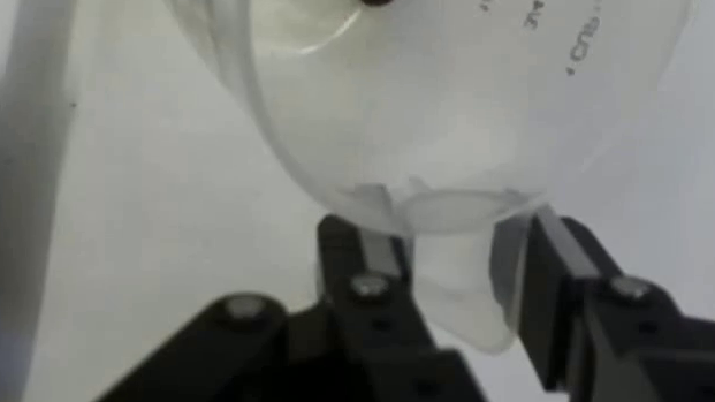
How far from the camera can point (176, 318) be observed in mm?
244

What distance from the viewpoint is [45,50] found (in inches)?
9.13

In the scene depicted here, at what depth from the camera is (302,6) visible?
0.21 m

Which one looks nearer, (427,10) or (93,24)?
(427,10)

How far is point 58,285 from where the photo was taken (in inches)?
9.65

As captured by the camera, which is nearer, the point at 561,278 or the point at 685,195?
the point at 561,278

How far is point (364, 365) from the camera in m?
0.10

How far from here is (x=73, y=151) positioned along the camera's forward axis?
0.24 m

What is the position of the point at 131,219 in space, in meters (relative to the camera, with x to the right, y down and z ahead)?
(-0.065, 0.005, 0.240)

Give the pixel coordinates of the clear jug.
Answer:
(473, 16)

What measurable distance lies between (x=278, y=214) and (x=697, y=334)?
131 mm

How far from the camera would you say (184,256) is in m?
0.24

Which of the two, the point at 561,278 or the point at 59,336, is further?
the point at 59,336

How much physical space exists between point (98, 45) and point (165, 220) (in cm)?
5.3

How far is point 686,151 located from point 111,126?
0.15 metres

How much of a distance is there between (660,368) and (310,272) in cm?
14.0

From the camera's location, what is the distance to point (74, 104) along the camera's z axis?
235 mm

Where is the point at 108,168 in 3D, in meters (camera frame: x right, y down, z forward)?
(-0.071, -0.009, 0.237)
